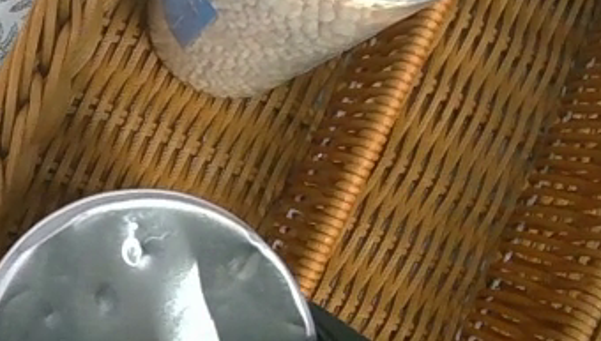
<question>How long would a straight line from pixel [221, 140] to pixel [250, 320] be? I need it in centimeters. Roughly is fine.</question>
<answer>16 centimeters</answer>
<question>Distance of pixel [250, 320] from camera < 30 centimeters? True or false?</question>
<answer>True</answer>
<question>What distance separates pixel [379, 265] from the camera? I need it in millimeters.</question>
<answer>295 millimeters</answer>
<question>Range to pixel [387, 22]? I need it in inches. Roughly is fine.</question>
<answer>7 inches</answer>
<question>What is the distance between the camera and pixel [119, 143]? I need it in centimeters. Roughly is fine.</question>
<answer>26 centimeters</answer>
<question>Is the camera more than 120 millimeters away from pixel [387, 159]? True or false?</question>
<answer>True</answer>
